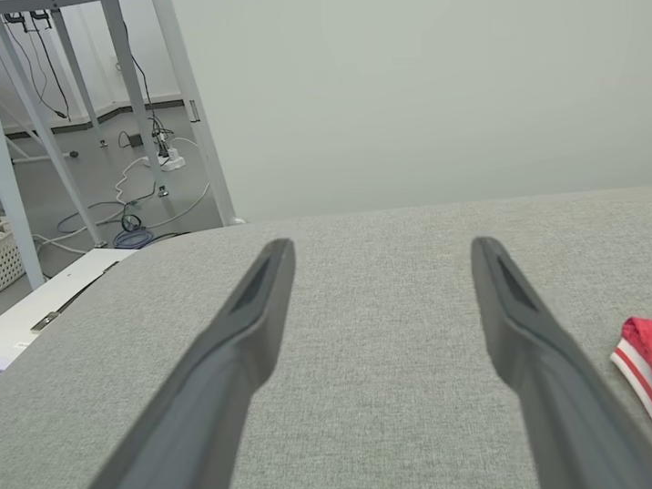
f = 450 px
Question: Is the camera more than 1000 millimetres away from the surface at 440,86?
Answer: Nope.

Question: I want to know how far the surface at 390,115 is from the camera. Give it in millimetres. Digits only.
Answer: 672

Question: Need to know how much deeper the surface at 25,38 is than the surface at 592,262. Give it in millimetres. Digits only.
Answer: 1850

